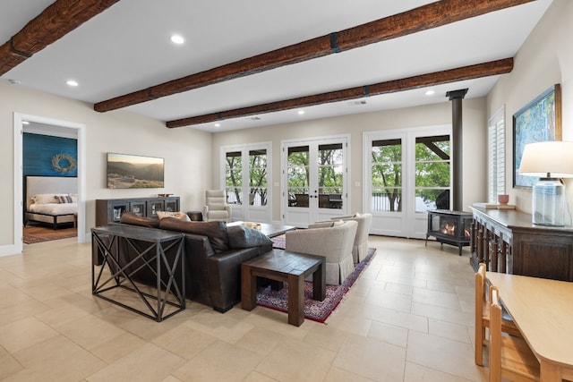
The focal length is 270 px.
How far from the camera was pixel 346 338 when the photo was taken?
2111 mm

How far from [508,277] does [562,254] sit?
47 centimetres

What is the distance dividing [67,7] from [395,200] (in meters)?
5.90

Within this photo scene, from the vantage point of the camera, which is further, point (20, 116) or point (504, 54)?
point (20, 116)

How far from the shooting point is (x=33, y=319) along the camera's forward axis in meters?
2.38

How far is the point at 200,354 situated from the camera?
191 cm

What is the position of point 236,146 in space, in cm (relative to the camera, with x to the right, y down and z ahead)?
(-148, -134, 809)

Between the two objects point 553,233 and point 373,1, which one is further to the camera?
point 373,1

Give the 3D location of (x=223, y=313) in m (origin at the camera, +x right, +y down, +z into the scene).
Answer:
(-0.58, 1.13, 2.49)

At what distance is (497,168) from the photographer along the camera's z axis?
4.36 m

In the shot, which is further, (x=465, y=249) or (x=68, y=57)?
(x=465, y=249)

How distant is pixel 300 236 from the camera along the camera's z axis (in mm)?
3207

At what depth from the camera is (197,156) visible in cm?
807

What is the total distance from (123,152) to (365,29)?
18.8 ft

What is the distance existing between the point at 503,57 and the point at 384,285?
3.36 m

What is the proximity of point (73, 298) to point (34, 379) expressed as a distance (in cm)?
132

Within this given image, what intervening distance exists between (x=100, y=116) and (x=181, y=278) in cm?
489

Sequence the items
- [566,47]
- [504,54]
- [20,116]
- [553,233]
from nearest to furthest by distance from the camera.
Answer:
[553,233], [566,47], [504,54], [20,116]

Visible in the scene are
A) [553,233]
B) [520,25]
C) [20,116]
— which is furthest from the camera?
[20,116]

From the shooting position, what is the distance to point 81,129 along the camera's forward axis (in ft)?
18.0

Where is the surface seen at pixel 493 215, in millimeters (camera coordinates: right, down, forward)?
(2175, 254, 2844)

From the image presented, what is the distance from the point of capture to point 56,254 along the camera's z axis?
4.52 m

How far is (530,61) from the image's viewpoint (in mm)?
2996
